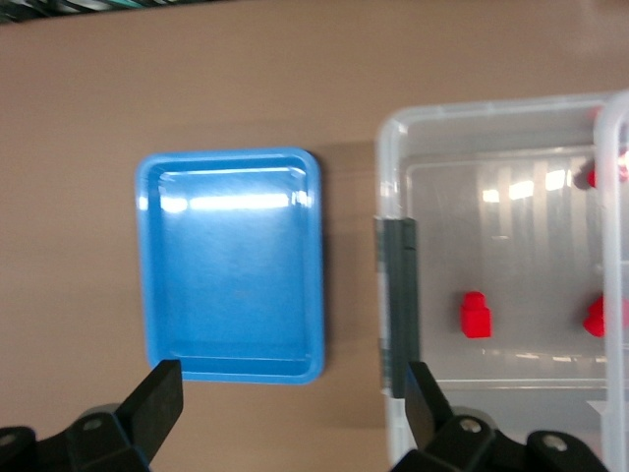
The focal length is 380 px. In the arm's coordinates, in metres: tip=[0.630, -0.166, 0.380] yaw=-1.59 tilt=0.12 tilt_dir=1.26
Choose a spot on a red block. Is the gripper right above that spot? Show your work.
Red block: at (476, 315)
Spot straight below the gripper: (341, 268)
Gap right in the picture ≈ 0.177 m
Gap up in the picture ≈ -0.057 m
Picture right, in the arm's axes = (cos(yaw), sin(yaw)) = (cos(-1.59), sin(-1.59)) = (-0.019, -1.000)
Picture up, in the arm's axes = (-sin(yaw), cos(yaw)) = (1.000, -0.019)
Move = gap right × picture right + gap up × picture up = 0.177 × (-0.019, -1.000) + (-0.057) × (1.000, -0.019) = (-0.060, -0.176) m
Goal = tip + move = (0.630, -0.166) + (-0.060, -0.176) = (0.570, -0.342) m
Distance to move = √((-0.060)² + (-0.176)²) = 0.186 m
Lined up (within 0.02 m)? 0.186 ≥ 0.02, so no
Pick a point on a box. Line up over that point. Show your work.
Box: at (393, 138)
Spot straight below the gripper: (341, 268)
Gap right in the picture ≈ 0.061 m
Gap up in the picture ≈ 0.147 m
Picture right, in the arm's axes = (cos(yaw), sin(yaw)) = (cos(-1.59), sin(-1.59)) = (-0.019, -1.000)
Picture up, in the arm's axes = (-sin(yaw), cos(yaw)) = (1.000, -0.019)
Move = gap right × picture right + gap up × picture up = 0.061 × (-0.019, -1.000) + 0.147 × (1.000, -0.019) = (0.146, -0.064) m
Goal = tip + move = (0.630, -0.166) + (0.146, -0.064) = (0.776, -0.230) m
Distance to move = √(0.146² + (-0.064)²) = 0.159 m
Lined up to begin with (within 0.02 m)? 0.159 ≥ 0.02, so no
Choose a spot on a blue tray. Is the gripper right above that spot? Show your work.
Blue tray: at (231, 265)
Spot straight below the gripper: (341, 268)
Gap right in the picture ≈ -0.164 m
Gap up in the picture ≈ 0.004 m
Picture right, in the arm's axes = (cos(yaw), sin(yaw)) = (cos(-1.59), sin(-1.59)) = (-0.019, -1.000)
Picture up, in the arm's axes = (-sin(yaw), cos(yaw)) = (1.000, -0.019)
Move = gap right × picture right + gap up × picture up = -0.164 × (-0.019, -1.000) + 0.004 × (1.000, -0.019) = (0.007, 0.164) m
Goal = tip + move = (0.630, -0.166) + (0.007, 0.164) = (0.637, -0.002) m
Distance to move = √(0.007² + 0.164²) = 0.164 m
Lined up (within 0.02 m)? 0.164 ≥ 0.02, so no
